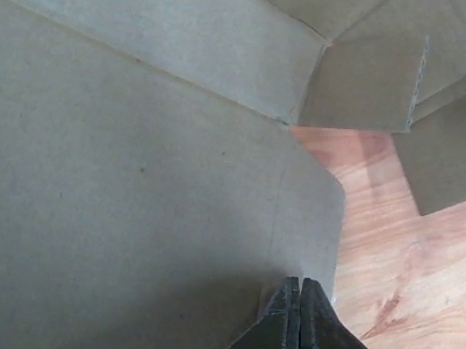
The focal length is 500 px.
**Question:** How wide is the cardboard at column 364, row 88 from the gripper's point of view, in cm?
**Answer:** 2.5 cm.

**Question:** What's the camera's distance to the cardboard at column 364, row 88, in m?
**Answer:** 0.143 m.

